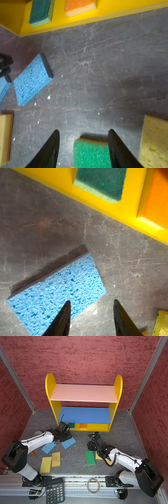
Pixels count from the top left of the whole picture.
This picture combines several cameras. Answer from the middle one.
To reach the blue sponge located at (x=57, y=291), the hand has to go left.
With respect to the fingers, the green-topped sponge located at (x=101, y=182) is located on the right.
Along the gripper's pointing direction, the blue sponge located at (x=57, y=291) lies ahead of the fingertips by 0.04 meters.
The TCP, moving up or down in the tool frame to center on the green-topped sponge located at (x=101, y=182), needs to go 0.11 meters up.
